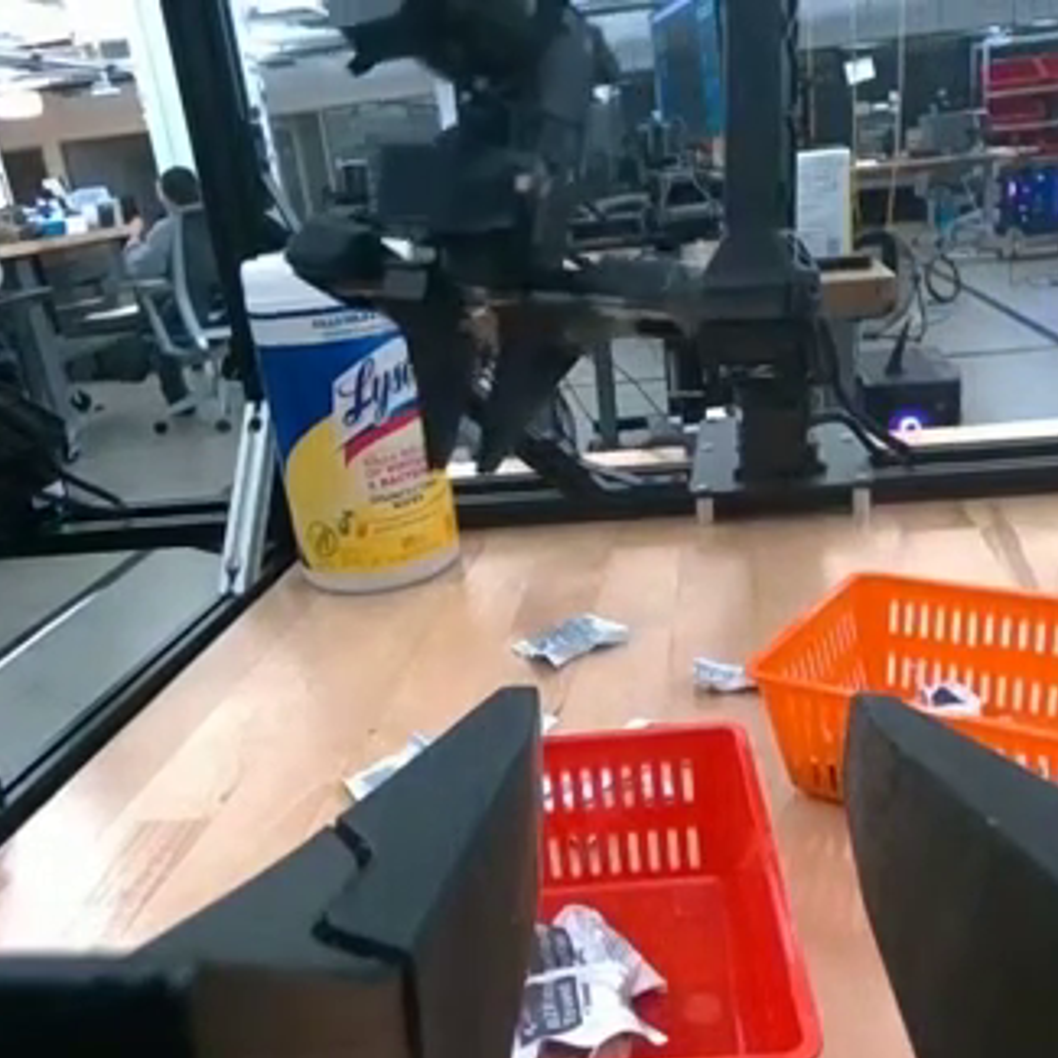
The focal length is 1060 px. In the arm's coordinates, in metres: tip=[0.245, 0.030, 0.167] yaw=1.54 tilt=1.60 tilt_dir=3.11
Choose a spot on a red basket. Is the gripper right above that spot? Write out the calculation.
Red basket: pixel (659, 848)
Where the gripper would land: below the image
Offset right in the image: about -0.003 m
Offset up in the image: about 0.233 m
Image right, in the arm's axes = (cos(yaw), sin(yaw)) = (cos(1.54), sin(1.54)) = (0.031, 1.000)
Image up, in the arm's axes = (-sin(yaw), cos(yaw)) = (-1.000, 0.031)
Move = offset right * image right + offset up * image up = -0.003 * (0.031, 1.000) + 0.233 * (-1.000, 0.031) = (-0.233, 0.004) m
New position = tip + move = (0.245, 0.030) + (-0.233, 0.004) = (0.012, 0.034) m
Distance to move = sqrt((-0.233)^2 + 0.004^2) = 0.233 m
Lined up (within 0.02 m)? 0.233 >= 0.02, so no
